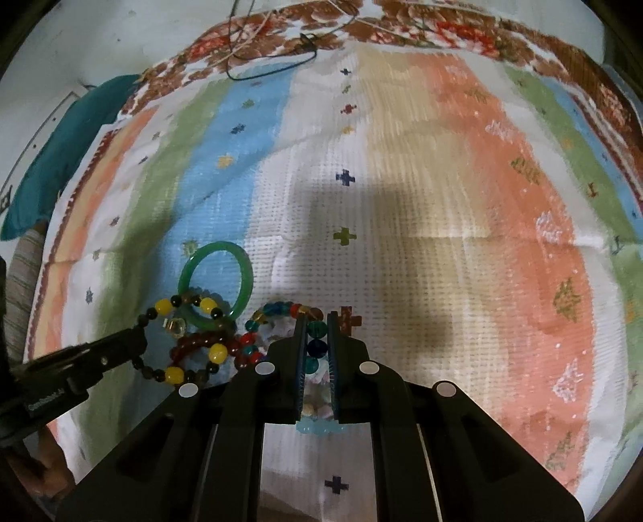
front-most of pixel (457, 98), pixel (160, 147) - pixel (457, 98)
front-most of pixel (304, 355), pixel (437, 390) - pixel (437, 390)
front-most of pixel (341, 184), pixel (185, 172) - pixel (341, 184)
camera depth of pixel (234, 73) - 38 centimetres
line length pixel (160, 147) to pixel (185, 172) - 13 centimetres
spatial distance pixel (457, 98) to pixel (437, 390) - 34 centimetres
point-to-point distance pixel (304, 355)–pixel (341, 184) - 15 centimetres
